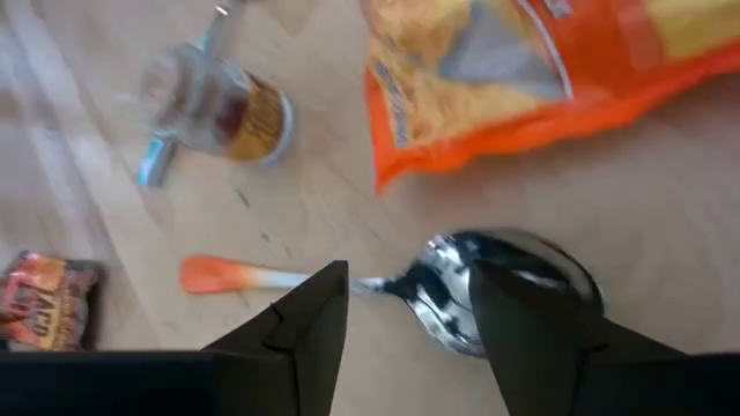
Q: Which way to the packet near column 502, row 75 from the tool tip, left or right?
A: Right
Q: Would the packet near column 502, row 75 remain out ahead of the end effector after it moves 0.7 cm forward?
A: Yes
